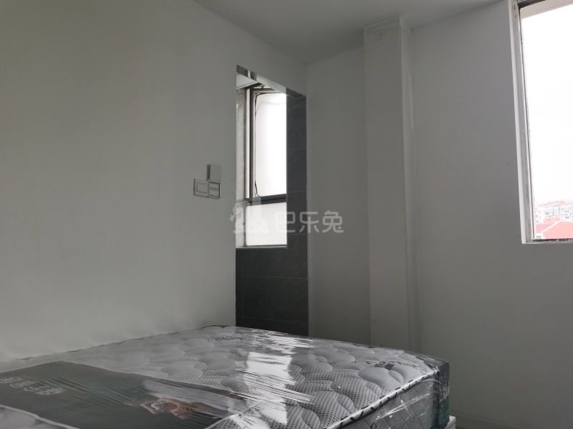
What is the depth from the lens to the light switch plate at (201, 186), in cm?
229.1
